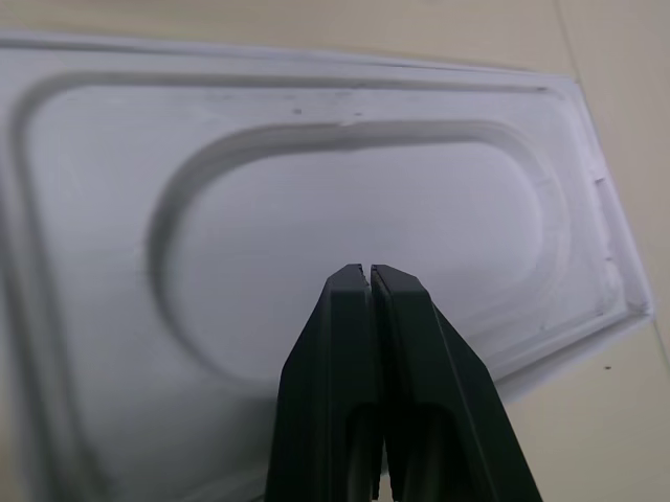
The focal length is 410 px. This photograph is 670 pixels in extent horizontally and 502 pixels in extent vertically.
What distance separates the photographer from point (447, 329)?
0.233 feet

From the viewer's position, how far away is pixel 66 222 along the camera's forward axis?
0.078 metres

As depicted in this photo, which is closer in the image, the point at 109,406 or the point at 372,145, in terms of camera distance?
the point at 109,406

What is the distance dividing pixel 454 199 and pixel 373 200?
0.099ft

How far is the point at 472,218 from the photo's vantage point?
0.418 ft

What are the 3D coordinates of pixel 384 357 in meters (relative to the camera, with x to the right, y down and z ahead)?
(0.009, 0.018, 0.070)

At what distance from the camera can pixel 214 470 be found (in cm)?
7.8

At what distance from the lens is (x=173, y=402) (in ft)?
0.256

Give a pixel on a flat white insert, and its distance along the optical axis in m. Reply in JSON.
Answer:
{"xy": [356, 199], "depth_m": 0.109}

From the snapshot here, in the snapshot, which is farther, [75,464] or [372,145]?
[372,145]

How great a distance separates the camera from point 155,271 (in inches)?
3.30

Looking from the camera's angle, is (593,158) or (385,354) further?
(593,158)

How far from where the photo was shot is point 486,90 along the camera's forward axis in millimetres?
139

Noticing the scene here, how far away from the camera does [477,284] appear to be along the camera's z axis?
123mm

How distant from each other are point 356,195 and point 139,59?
59 mm

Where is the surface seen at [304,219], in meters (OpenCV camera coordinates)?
(-0.006, -0.008, 0.102)

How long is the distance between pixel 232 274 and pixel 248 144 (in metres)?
0.031

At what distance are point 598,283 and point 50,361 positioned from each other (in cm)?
16.2
